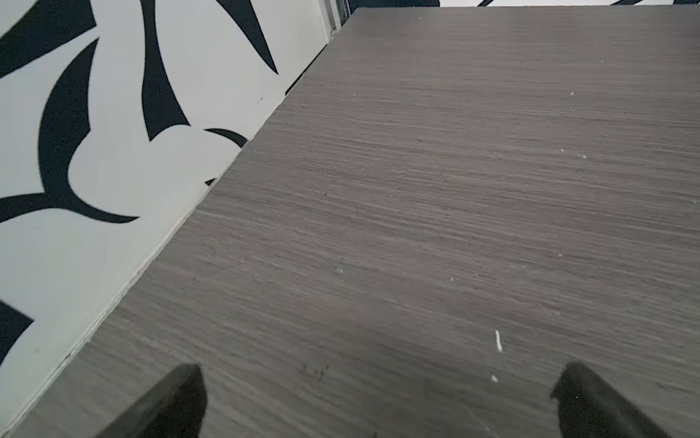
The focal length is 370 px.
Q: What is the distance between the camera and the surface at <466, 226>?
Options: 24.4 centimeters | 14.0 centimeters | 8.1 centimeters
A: 24.4 centimeters
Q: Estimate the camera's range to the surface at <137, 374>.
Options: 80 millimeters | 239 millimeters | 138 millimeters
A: 239 millimeters
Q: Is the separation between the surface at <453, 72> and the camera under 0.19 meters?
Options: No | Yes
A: No
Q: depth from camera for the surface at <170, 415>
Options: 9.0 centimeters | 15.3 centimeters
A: 9.0 centimeters
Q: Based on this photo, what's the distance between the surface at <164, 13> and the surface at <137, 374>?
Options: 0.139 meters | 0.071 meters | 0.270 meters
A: 0.270 meters
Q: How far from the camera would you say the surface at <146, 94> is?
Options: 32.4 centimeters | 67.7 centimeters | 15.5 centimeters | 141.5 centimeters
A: 32.4 centimeters
